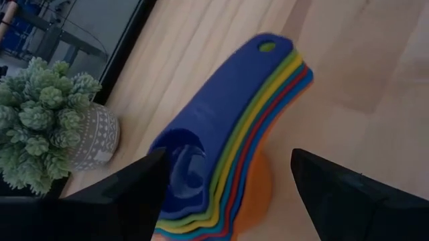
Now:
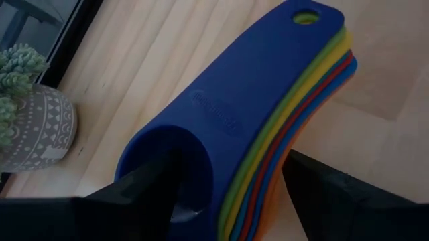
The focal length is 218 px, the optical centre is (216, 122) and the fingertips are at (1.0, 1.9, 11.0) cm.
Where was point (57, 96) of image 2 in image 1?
[105, 111]
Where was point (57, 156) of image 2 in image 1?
[105, 159]
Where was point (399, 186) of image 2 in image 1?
[381, 172]
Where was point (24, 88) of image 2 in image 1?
[85, 104]
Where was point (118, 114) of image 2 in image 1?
[151, 124]
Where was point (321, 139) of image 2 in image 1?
[314, 134]
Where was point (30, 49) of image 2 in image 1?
[88, 76]
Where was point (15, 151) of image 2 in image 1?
[77, 153]
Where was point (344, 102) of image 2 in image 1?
[330, 102]
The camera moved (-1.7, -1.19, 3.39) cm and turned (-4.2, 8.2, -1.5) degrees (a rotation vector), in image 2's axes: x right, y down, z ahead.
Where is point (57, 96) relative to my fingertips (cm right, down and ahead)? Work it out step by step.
Same point in image 1: (105, 111)
Lens distortion: small
With the camera's turn undone = (105, 111) rotated by (4.2, -8.2, 1.5) degrees = (62, 89)
Disparity in y = 89 − 96 = -7 px, too small to triangulate
Estimated depth ≈ 22.6 cm
Right of the camera ≈ -16.7 cm
Down from the camera ≈ -2.8 cm
From the fingertips = (right, down, depth) − fingertips = (-16.7, -2.8, 22.6) − (1.0, 1.9, 11.0) = (-17.7, -4.7, 11.6) cm
Is that point where the fingertips would close? no
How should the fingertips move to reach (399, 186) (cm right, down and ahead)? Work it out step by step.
Same point in image 1: (381, 172)
Lens distortion: small
With the camera's turn undone = (381, 172) rotated by (4.2, -8.2, 1.5) degrees = (334, 155)
Disparity in x = 334 − 399 = -65 px
Pixels from centre = 334 − 216 = 118 px
Depth = (focal length × move right − pixels from centre × move ahead) ÷ disparity = (218 × (-1.7) − 118 × 3.39) ÷ (-65) = (-370.6 − 400.02) ÷ (-65) = -770.62 ÷ (-65) = 11.9 cm
Right of the camera ≈ 10.2 cm
Down from the camera ≈ 3.5 cm
From the fingertips = (right, down, depth) − fingertips = (10.2, 3.5, 11.9) − (1.0, 1.9, 11.0) = (9.2, 1.6, 0.9) cm
Is that point where the fingertips would close? no
